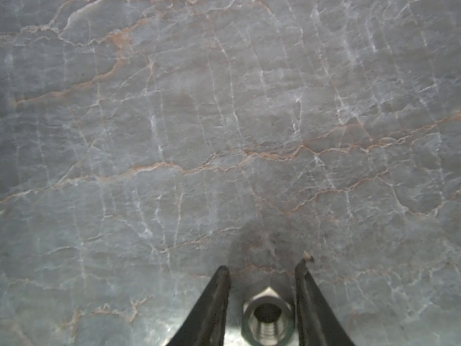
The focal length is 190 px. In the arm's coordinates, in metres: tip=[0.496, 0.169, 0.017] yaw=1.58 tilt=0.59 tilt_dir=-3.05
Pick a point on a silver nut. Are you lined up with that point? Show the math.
Silver nut: at (268, 317)
Where the gripper would land: (259, 278)
Error right in the image ≈ 0.004 m
Error up in the image ≈ -0.017 m
Image right, in the arm's axes = (cos(yaw), sin(yaw)) = (cos(1.58), sin(1.58)) = (-0.009, 1.000)
Image up, in the arm's axes = (-sin(yaw), cos(yaw)) = (-1.000, -0.009)
Move = error right · image right + error up · image up = 0.004 · (-0.009, 1.000) + (-0.017) · (-1.000, -0.009) = (0.017, 0.004) m
Target = tip + move = (0.496, 0.169) + (0.017, 0.004) = (0.513, 0.173) m
Distance to move = √(0.017² + 0.004²) = 0.017 m
Lined up (within 0.02 m)? 0.017 < 0.02, so yes
